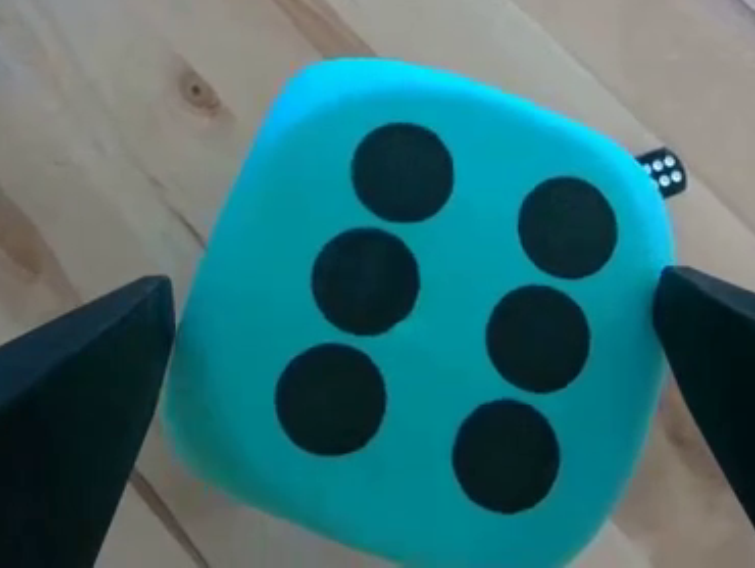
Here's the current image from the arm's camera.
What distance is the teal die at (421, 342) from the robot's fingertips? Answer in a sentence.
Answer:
The distance separating the teal die at (421, 342) from the fingertips is 0.7 centimeters.
